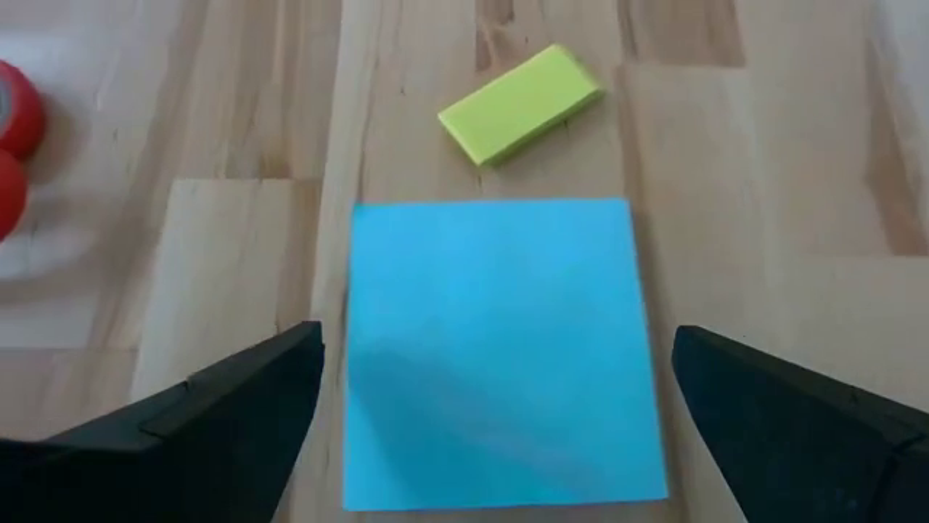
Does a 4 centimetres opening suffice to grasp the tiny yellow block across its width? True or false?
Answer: true
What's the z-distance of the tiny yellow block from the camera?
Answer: 14.0 centimetres
